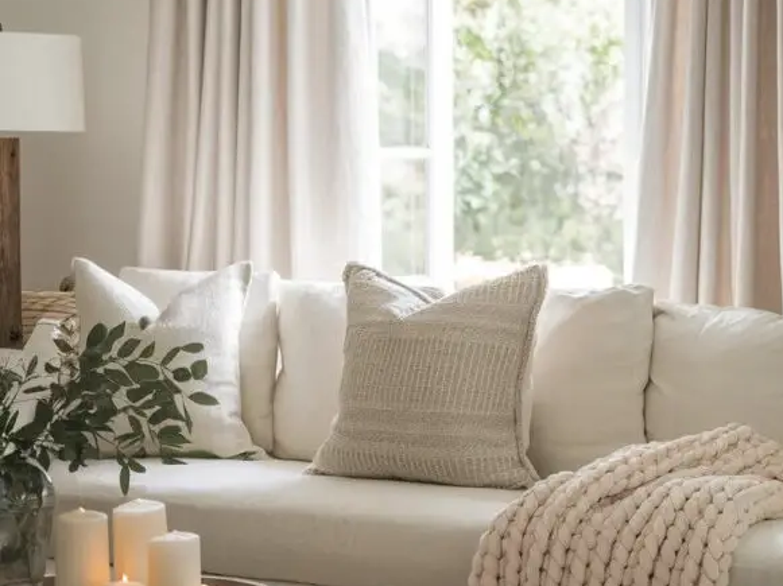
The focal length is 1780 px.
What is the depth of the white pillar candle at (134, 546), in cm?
259.4
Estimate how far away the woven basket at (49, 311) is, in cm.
469.5
